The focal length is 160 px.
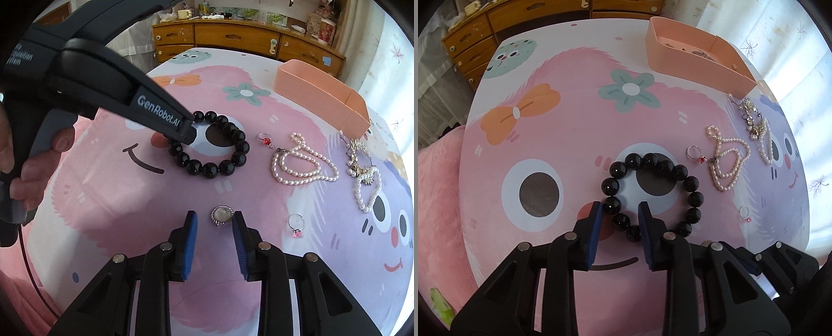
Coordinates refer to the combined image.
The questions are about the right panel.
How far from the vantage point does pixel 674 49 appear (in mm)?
152

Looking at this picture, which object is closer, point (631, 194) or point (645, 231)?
point (645, 231)

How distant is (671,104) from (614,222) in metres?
0.148

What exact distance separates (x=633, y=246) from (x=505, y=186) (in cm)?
13.7

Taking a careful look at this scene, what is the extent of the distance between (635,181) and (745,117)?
21.1cm

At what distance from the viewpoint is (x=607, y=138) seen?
0.156m

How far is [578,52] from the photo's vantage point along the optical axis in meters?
0.195

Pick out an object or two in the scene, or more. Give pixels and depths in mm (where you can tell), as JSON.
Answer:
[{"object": "black bead bracelet", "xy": [652, 196]}, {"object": "cartoon-printed worktop", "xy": [542, 124], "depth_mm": 153}]

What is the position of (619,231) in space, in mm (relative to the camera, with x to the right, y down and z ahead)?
(-1, 61, 131)

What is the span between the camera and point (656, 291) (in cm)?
11.5

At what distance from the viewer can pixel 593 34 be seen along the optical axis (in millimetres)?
216

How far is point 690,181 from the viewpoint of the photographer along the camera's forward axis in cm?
13.9

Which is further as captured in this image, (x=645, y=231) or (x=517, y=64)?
(x=517, y=64)

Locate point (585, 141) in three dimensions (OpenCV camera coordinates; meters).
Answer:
(-0.036, -0.020, 0.152)

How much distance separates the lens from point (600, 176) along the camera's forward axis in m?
0.144

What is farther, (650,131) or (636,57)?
(636,57)

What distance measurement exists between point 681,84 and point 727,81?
0.081 m

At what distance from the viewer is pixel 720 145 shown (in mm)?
165
